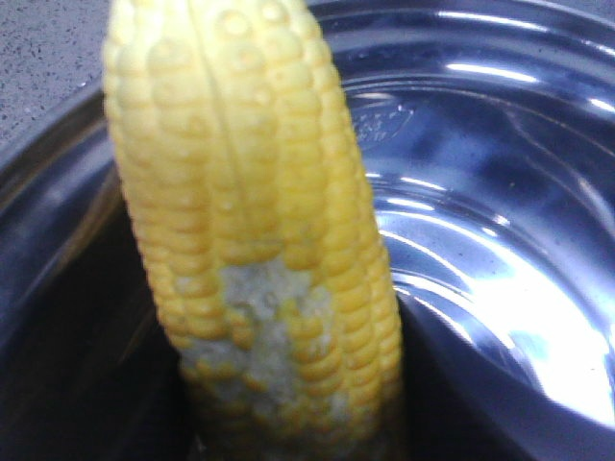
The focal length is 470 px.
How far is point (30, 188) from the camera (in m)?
0.100
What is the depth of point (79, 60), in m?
0.254
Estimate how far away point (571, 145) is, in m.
0.140
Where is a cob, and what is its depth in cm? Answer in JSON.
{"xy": [246, 189], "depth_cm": 7.5}
